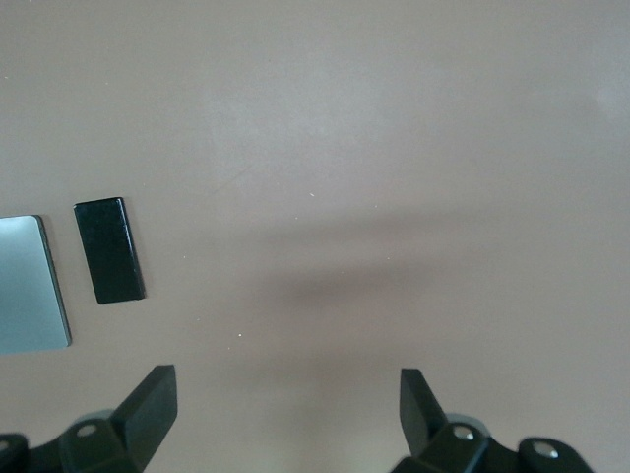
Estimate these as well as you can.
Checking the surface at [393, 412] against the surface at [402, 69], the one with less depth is the surface at [402, 69].
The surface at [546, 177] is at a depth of 0.549m.
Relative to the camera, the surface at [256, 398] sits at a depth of 0.618m.
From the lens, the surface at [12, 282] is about 0.582m away.
